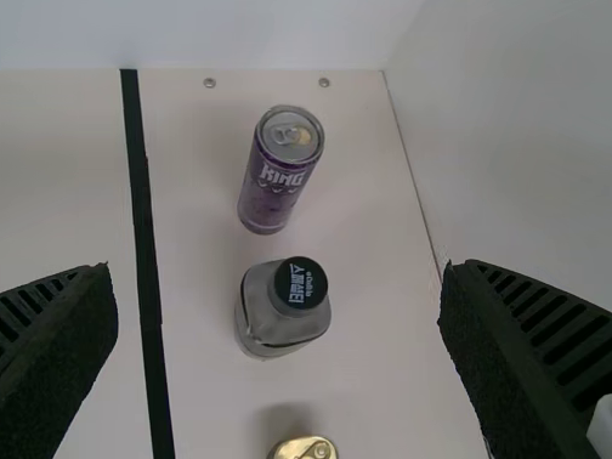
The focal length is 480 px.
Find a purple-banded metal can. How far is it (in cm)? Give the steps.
Position in the image: (289, 136)
Endpoints: (248, 163), (307, 177)
Apparent size = √((307 - 248)² + (177 - 163)²) = 61 px
Real size ≈ 5.2 cm
Depth = focal length × real size / apparent size = 480 × 5.2 / 61 = 40.9 cm
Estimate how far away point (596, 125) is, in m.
0.341
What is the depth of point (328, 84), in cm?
59.8
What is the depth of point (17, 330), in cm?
8.5
